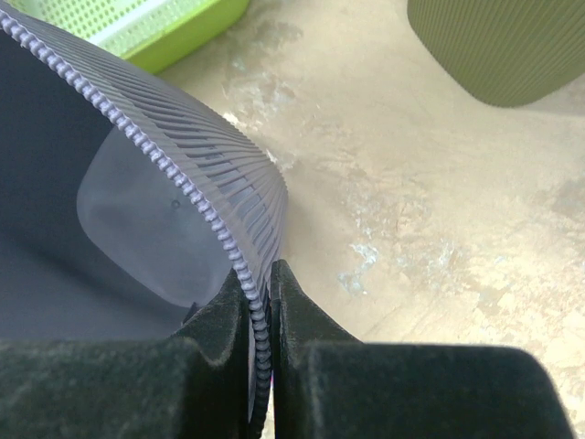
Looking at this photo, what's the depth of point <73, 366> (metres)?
Its depth is about 0.032 metres.

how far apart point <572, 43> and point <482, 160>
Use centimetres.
It comes to 14.2 centimetres.

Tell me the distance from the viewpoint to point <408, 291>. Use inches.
16.9 inches, roughly.

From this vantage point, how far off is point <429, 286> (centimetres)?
Looks like 42.7 centimetres.

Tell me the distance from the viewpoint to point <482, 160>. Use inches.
Roughly 17.3 inches.

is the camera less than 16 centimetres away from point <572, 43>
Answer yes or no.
no

